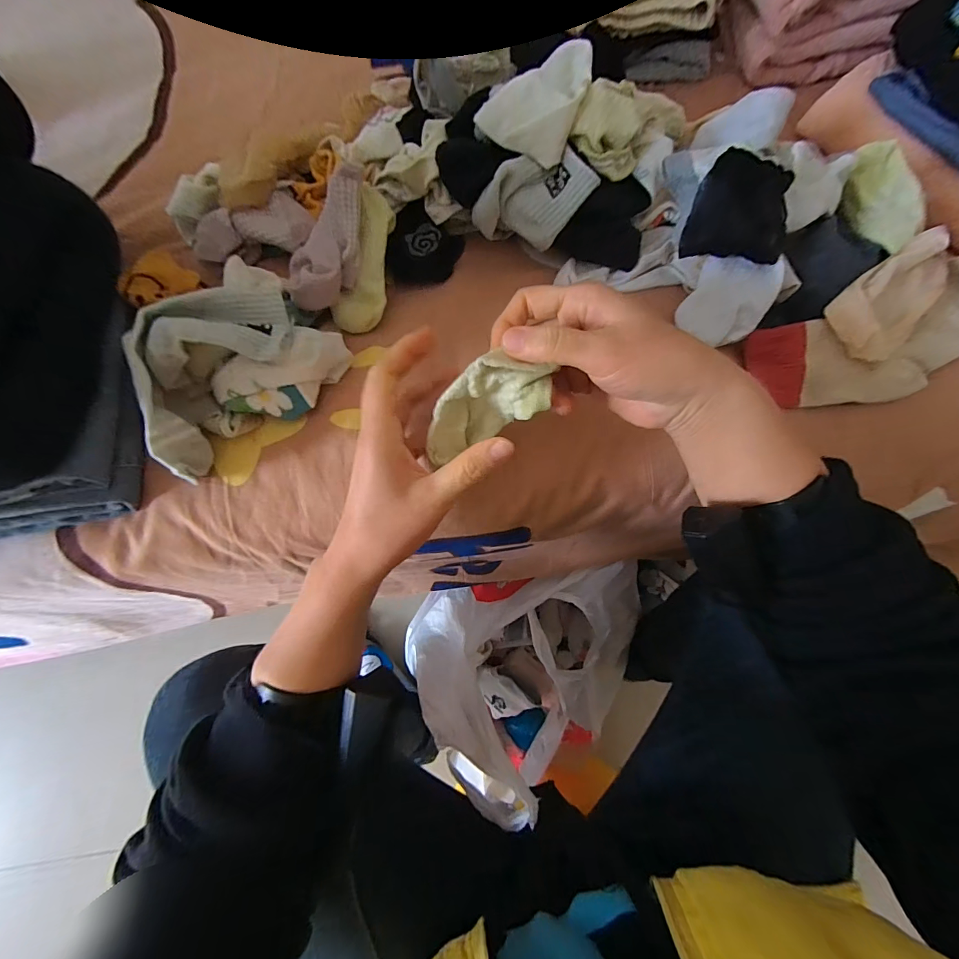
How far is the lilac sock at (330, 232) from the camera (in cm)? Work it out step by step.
Opposite edges: (361, 174), (295, 305)
Physical span ≈ 11.4 cm
Span in pixels = sqrt((361 - 295)^2 + (305 - 174)^2) = 147 px
Focal length ≈ 410 px
Depth = focal length * physical span / span in pixels = 410 * 11.4 / 147 = 31.8 cm
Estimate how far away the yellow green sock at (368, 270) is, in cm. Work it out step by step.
Opposite edges: (381, 194), (348, 334)
Physical span ≈ 11.8 cm
Span in pixels = sqrt((381 - 348)^2 + (334 - 194)^2) = 144 px
Depth = focal length * physical span / span in pixels = 410 * 11.8 / 144 = 33.6 cm
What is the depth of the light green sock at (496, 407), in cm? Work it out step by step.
Opposite edges: (426, 439), (557, 368)
Physical span ≈ 9.1 cm
Span in pixels = sqrt((557 - 426)^2 + (439 - 368)^2) = 149 px
Depth = focal length * physical span / span in pixels = 410 * 9.1 / 149 = 25.0 cm
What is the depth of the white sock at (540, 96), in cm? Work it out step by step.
Opposite edges: (584, 39), (526, 156)
Physical span ≈ 10.3 cm
Span in pixels = sqrt((584 - 526)^2 + (156 - 39)^2) = 131 px
Depth = focal length * physical span / span in pixels = 410 * 10.3 / 131 = 32.2 cm
